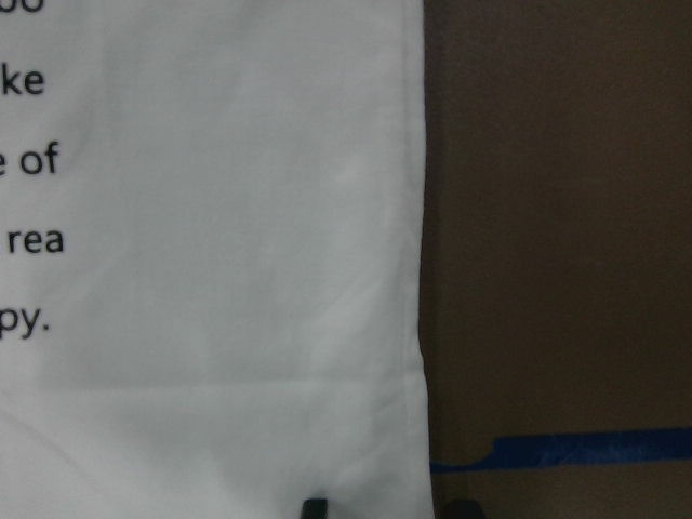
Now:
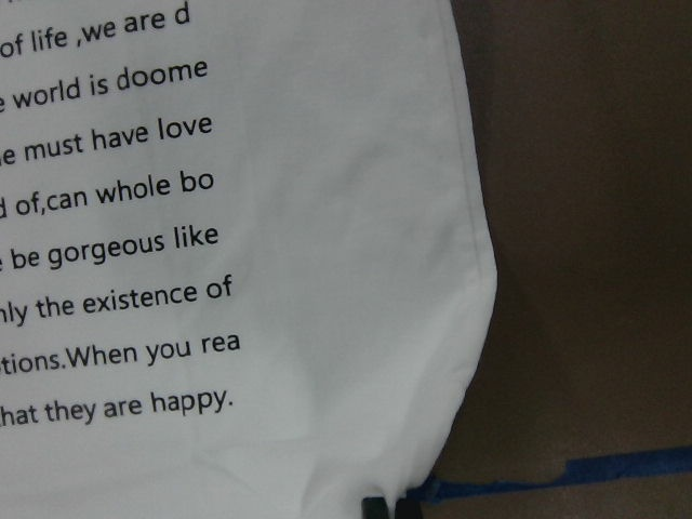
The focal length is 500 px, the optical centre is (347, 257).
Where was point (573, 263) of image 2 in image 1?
[534, 178]
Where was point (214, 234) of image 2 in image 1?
[38, 80]
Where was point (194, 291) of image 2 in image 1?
[2, 161]
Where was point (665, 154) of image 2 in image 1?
[668, 45]
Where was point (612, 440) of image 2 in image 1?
[555, 415]
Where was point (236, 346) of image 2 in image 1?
[58, 248]
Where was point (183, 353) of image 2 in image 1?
out of view
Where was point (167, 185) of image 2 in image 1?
out of view
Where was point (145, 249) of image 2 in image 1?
out of view
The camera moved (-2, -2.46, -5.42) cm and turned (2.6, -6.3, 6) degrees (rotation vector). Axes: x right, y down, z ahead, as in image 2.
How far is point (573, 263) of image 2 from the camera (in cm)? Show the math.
Match in image 1: (534, 178)
Lens distortion: small
With the camera's turn undone = (534, 178) rotated by (-2.6, 6.3, -6) degrees = (589, 175)
Shift in y = 175 − 263 = -88 px
Pixels from centre = 175 − 257 = -82 px
Depth = (focal length × move down − pixels from centre × move ahead) / shift = (500 × (-2.46) − (-82) × (-5.42)) / (-88) = (-1230 − 444.44) / (-88) = -1674.44 / (-88) = 19.0 cm
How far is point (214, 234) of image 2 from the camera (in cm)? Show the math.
Match in image 1: (38, 80)
Lens distortion: small
With the camera's turn undone = (38, 80) rotated by (-2.6, 6.3, -6) degrees = (99, 143)
Shift in x = 99 − 214 = -115 px
Pixels from centre = 99 − 347 = -248 px
Depth = (focal length × move right − pixels from centre × move ahead) / shift = (500 × (-2) − (-248) × (-5.42)) / (-115) = (-1000 − 1344.16) / (-115) = -2344.16 / (-115) = 20.4 cm
